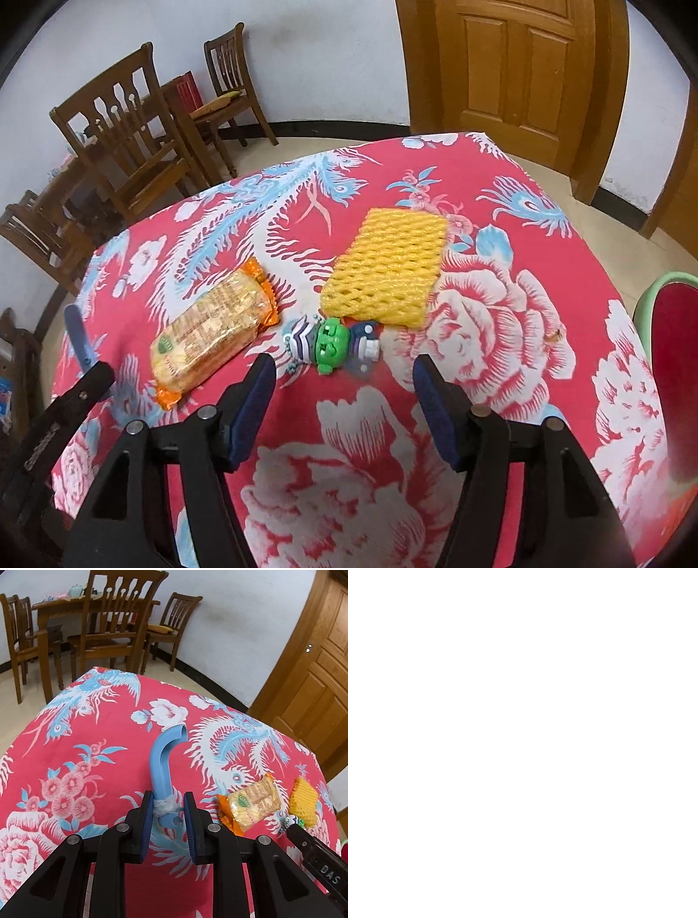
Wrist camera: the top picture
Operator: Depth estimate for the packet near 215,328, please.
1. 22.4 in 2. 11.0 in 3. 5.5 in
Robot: 3.
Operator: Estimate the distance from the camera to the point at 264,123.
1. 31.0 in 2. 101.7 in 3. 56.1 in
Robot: 3.
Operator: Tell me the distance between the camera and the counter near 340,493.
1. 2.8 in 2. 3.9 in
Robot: 2.
